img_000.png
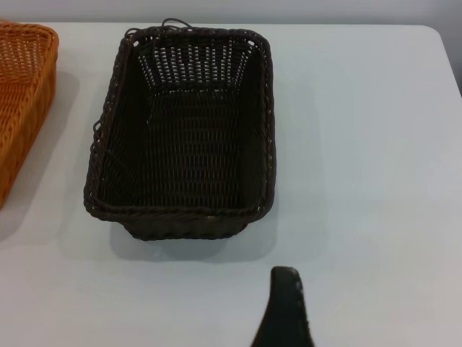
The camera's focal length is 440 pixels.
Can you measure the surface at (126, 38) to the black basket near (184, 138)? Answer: 14.5 centimeters
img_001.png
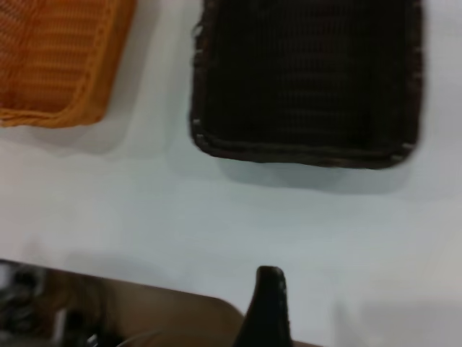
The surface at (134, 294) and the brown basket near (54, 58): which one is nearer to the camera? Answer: the surface at (134, 294)
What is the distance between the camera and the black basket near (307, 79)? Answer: 47.6 centimeters
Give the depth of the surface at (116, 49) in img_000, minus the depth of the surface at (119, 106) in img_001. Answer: 17.1 centimeters
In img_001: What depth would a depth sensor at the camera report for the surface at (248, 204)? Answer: 46.1 centimeters
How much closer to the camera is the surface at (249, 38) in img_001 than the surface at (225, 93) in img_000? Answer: 13.6 centimeters
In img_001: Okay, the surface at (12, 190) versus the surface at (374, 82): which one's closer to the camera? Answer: the surface at (374, 82)
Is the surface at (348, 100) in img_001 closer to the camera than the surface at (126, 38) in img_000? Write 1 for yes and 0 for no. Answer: 1
